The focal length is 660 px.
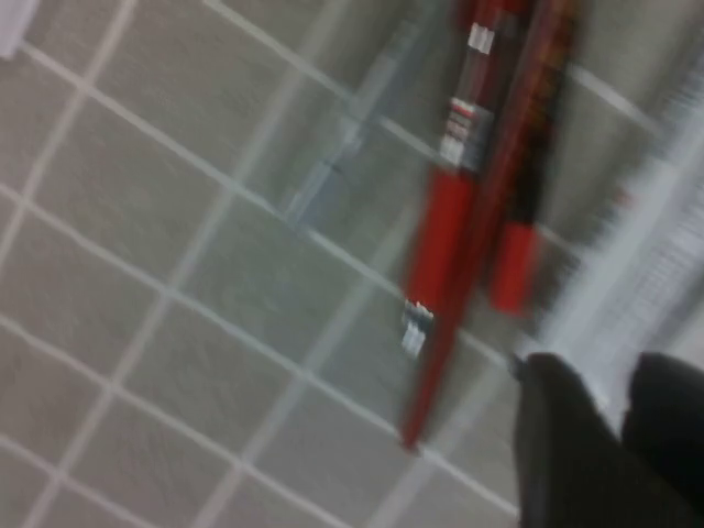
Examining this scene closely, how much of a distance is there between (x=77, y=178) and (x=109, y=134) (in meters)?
0.02

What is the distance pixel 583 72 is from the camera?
0.19 m

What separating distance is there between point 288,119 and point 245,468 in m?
0.12

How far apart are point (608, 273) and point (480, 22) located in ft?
0.26

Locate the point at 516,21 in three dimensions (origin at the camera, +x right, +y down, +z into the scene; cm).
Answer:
(4.6, -6.6, 17.7)

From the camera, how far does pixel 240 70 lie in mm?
195

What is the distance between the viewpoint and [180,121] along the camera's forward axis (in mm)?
200

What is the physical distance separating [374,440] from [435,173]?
0.301ft

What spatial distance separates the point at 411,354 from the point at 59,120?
0.428 feet

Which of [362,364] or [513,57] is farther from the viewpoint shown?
[362,364]

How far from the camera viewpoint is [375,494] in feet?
0.75

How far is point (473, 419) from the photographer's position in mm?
218

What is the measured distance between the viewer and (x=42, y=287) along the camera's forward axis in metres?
0.22

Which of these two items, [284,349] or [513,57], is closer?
[513,57]

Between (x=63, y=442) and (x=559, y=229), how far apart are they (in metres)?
0.18

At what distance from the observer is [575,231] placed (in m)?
0.20

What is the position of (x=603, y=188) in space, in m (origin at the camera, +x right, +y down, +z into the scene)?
(0.076, -0.024, 0.195)

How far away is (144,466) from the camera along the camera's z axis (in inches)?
9.17

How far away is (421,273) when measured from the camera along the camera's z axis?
0.20m

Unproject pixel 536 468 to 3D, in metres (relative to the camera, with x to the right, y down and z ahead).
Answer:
(0.023, 0.023, 0.079)
